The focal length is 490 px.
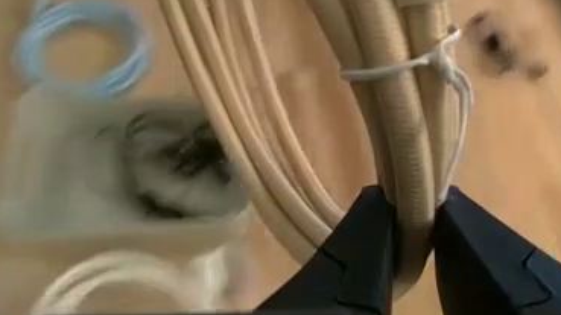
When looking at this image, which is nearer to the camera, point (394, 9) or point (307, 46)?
point (394, 9)

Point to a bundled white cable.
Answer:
(402, 120)

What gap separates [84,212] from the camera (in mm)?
498

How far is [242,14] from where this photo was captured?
0.432 feet

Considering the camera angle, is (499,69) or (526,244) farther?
(499,69)

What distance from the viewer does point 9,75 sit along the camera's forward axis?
1.907 feet

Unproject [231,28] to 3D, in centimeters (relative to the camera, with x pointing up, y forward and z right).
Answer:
(3.7, 14.3, -1.3)

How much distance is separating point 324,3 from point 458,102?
2.9 centimetres

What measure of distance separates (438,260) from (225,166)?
41.9 centimetres

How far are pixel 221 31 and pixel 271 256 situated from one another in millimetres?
372

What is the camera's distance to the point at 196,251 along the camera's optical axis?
42.5 cm

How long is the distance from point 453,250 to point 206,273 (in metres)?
0.362

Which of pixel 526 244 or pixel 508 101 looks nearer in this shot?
pixel 526 244

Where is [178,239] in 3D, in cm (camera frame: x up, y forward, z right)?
(-6.4, 41.4, -7.7)

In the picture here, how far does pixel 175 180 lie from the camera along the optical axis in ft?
1.668

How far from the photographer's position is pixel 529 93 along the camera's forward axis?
56.0cm

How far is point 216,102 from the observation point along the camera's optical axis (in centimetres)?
13.3

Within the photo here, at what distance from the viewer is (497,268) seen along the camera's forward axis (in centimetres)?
6.5
